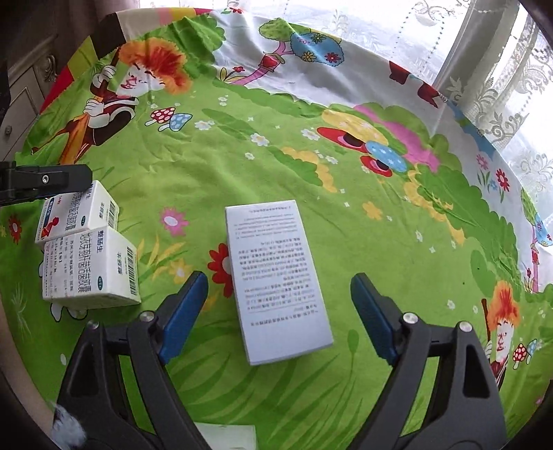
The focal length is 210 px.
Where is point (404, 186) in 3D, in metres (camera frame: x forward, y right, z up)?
(0.197, 0.132, 0.030)

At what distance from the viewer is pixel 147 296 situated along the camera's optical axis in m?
0.113

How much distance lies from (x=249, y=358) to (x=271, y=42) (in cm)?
41.0

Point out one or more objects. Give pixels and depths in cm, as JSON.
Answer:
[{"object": "long white box", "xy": [277, 277], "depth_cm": 9.9}, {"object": "cartoon-print green cloth", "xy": [311, 215], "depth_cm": 16.2}]

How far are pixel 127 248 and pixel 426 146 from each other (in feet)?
1.160

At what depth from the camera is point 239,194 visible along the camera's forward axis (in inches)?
6.36

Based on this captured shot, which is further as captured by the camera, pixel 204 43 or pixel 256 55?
pixel 256 55

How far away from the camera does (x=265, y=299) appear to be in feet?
0.305

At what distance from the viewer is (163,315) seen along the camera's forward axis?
0.072m

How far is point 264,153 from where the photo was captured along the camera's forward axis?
188mm

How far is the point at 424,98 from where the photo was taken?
243 millimetres

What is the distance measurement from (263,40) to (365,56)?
17.5 centimetres

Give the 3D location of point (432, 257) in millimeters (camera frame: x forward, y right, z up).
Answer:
(159, 142, -39)

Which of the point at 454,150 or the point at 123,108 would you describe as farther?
the point at 454,150

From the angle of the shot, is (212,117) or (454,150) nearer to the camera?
(212,117)

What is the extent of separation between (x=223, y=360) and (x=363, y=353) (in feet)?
0.297

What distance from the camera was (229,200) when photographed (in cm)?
15.7

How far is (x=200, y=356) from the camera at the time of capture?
10.2 centimetres
